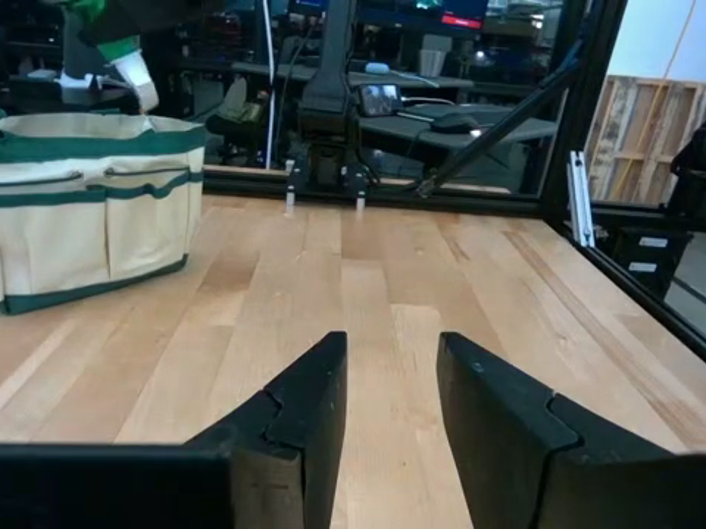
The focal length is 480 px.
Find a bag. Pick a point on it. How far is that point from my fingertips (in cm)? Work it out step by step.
Where the fingertips would meet: at (390, 352), depth ≈ 11.0 cm
Bag: at (53, 197), depth ≈ 37.9 cm
Ahead = object depth - fingertip depth = 37.9 - 11.0 = 26.9 cm
Right of the fingertips ≈ -24.5 cm
Down from the fingertips ≈ -7.7 cm
Straight-line distance = √(ahead² + right² + down²) = √(26.9² + (-24.5)² + (-7.7)²) = 37.2 cm
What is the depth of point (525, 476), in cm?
6.4
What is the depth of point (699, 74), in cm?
302.5
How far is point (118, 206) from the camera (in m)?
0.411
